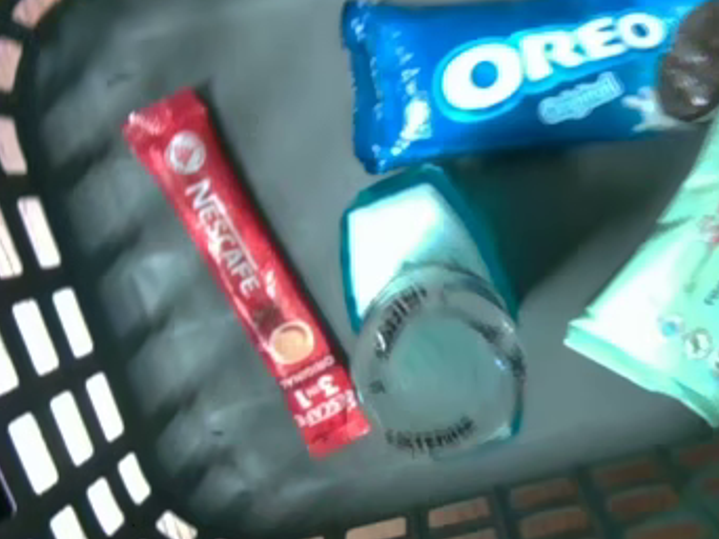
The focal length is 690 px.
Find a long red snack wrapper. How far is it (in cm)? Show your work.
Pixel: (171, 131)
Edges: (156, 106), (352, 440)
Apparent size = √((352 − 156)² + (440 − 106)²) = 387 px
Real size ≈ 15.5 cm
Distance from the camera = focal length × real size ÷ apparent size = 690 × 15.5 ÷ 387 = 27.6 cm
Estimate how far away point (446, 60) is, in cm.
24.9
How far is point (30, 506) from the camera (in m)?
0.220
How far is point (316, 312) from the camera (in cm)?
29.0
